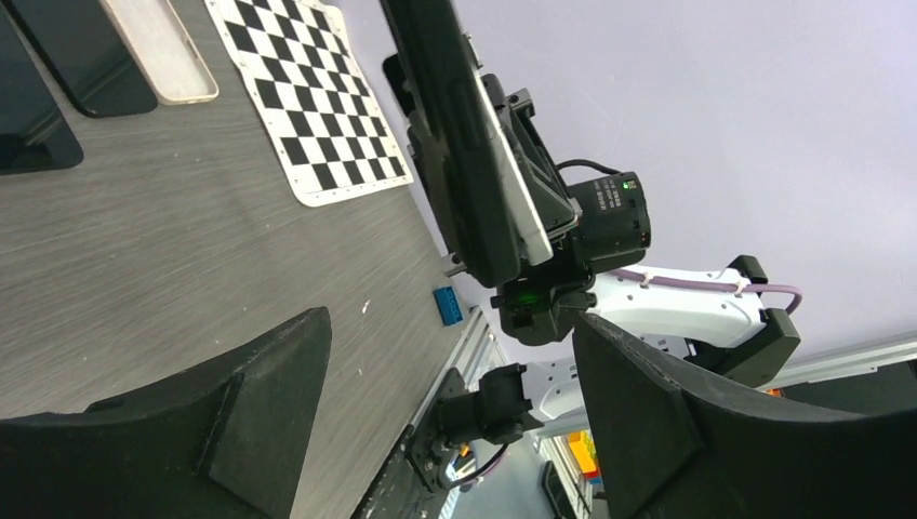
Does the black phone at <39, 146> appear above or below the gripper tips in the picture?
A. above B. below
A.
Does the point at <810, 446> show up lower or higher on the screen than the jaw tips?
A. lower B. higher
A.
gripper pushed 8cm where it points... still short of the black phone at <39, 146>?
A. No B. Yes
B.
